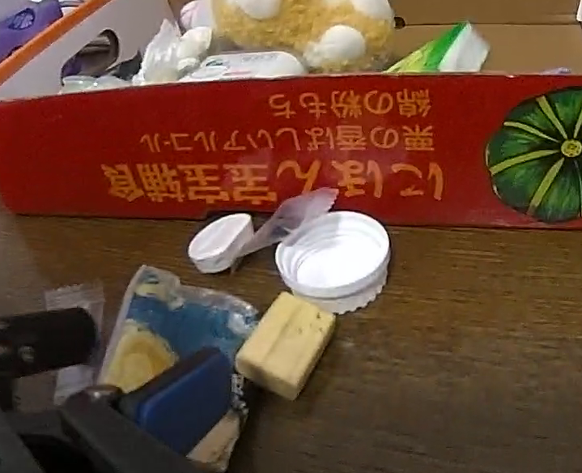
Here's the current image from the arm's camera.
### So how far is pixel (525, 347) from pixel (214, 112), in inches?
~5.6 in

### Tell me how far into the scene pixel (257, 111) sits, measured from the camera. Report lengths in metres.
~0.221 m

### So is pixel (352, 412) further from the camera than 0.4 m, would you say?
No

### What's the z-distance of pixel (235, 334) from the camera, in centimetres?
~19.6 cm

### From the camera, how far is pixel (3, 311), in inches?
~10.1 in

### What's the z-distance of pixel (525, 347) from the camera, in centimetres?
~18.5 cm

